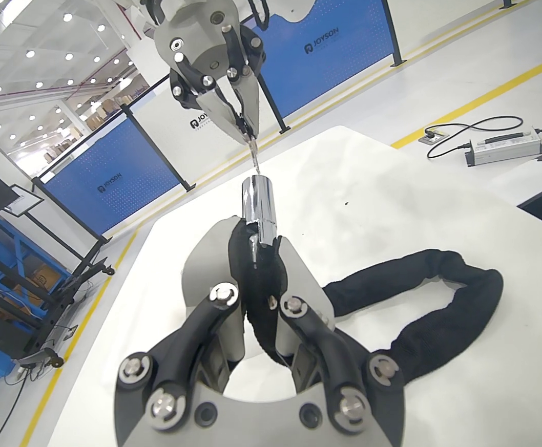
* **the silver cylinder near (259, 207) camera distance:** 13.0 cm
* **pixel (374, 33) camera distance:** 266.1 cm
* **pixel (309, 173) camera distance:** 51.4 cm
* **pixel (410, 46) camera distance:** 284.5 cm
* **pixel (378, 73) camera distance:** 283.6 cm
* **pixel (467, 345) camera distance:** 16.7 cm
